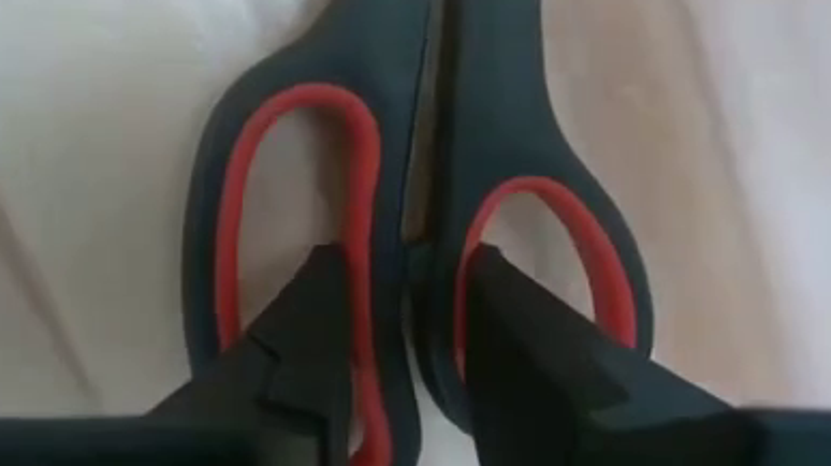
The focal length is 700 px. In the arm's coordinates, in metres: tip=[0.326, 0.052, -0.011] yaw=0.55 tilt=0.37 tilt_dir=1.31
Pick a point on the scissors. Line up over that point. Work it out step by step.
Scissors: pixel (417, 172)
Spot straight below the gripper: (398, 270)
Gap right in the picture: about 0.003 m
Gap up in the picture: about 0.016 m
Picture right, in the arm's axes = (cos(yaw), sin(yaw)) = (cos(0.55), sin(0.55)) = (0.853, 0.523)
Picture up, in the arm's axes = (-sin(yaw), cos(yaw)) = (-0.523, 0.853)
Move = gap right * picture right + gap up * picture up = 0.003 * (0.853, 0.523) + 0.016 * (-0.523, 0.853) = (-0.006, 0.015) m
New position = tip + move = (0.326, 0.052) + (-0.006, 0.015) = (0.320, 0.067) m
Distance to move = sqrt((-0.006)^2 + 0.015^2) = 0.016 m
Already lined up (within 0.02 m)? 0.016 < 0.02, so yes
